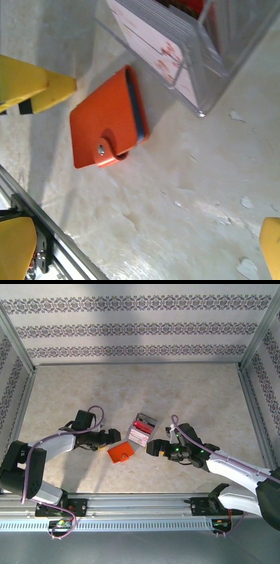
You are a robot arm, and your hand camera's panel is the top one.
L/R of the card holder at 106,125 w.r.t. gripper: left
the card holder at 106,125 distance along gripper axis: 0.134 m
